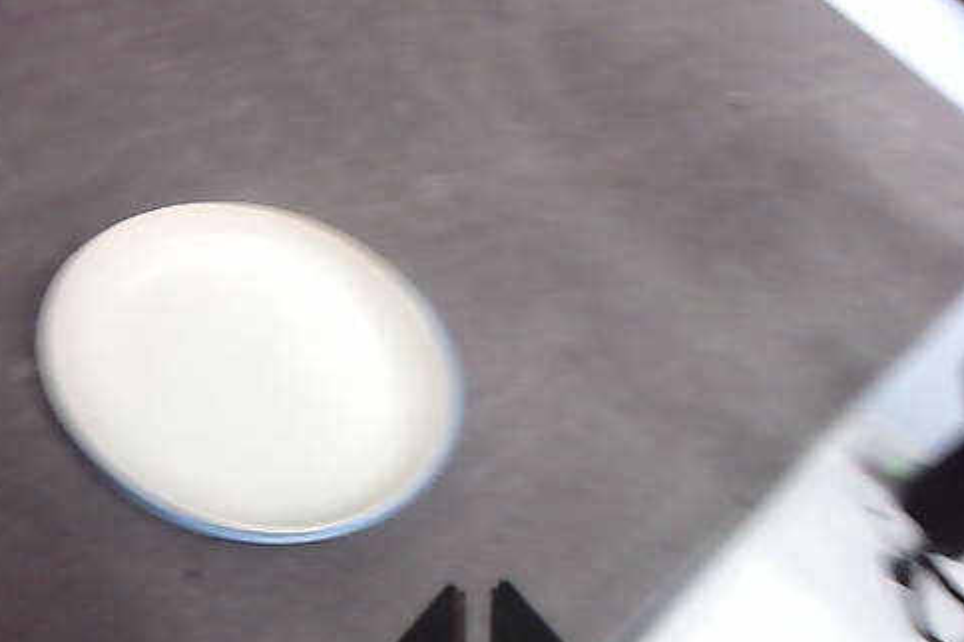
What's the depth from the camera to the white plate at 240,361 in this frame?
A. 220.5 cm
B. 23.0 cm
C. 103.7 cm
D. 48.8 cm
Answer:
D. 48.8 cm
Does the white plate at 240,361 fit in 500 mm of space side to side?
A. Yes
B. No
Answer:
A. Yes
